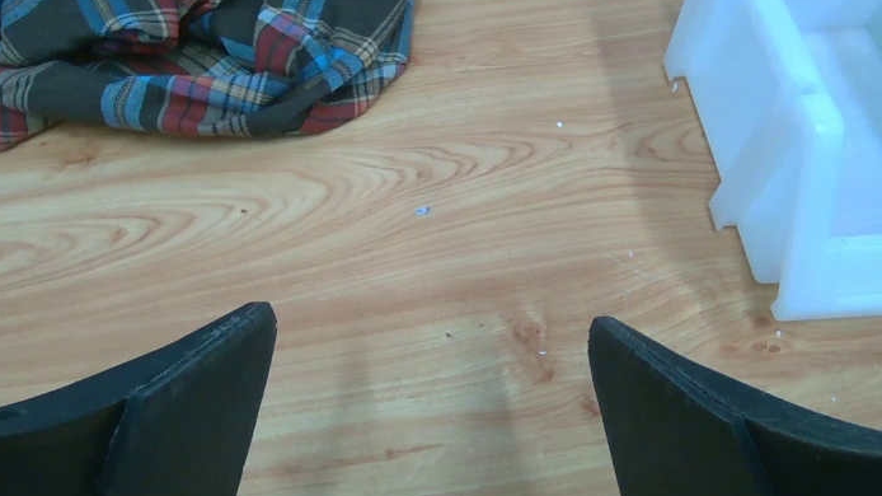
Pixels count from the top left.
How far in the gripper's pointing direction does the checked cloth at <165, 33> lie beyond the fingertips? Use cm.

17.5

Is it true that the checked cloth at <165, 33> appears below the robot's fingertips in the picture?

No

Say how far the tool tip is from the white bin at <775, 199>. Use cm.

13.5

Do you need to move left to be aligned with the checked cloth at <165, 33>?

Yes

